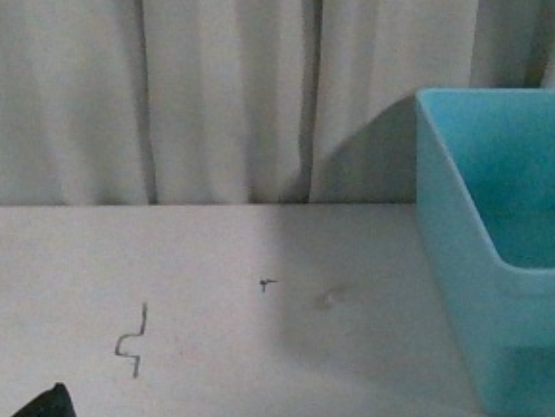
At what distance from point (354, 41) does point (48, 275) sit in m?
0.26

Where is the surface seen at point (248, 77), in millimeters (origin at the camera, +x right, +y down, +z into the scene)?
(-20, -93, 553)

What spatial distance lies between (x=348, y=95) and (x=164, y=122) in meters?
0.14

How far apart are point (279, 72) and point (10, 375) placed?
10.64 inches

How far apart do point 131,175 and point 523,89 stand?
0.30 m

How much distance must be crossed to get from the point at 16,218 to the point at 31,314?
13.0 centimetres

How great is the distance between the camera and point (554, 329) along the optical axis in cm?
36.9

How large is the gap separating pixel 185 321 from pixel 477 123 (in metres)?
0.26

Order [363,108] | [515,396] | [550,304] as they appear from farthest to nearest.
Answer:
1. [363,108]
2. [515,396]
3. [550,304]

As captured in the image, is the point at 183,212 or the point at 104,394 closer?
the point at 104,394

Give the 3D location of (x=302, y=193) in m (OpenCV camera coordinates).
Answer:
(0.020, -0.012, 0.613)

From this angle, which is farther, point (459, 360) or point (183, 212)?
point (183, 212)

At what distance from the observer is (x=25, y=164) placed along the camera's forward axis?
1.916ft

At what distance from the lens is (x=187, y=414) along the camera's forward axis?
41.7 centimetres

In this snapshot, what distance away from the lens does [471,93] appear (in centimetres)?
54.9

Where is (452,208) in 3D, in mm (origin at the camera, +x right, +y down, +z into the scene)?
(102, 0, 444)

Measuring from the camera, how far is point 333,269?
21.11 inches

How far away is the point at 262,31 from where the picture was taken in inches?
20.98

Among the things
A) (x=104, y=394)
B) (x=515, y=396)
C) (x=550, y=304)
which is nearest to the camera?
(x=550, y=304)

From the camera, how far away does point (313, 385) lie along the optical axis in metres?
0.44

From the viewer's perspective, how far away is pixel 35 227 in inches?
23.02

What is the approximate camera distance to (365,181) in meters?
0.60

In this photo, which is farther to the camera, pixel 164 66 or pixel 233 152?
pixel 233 152
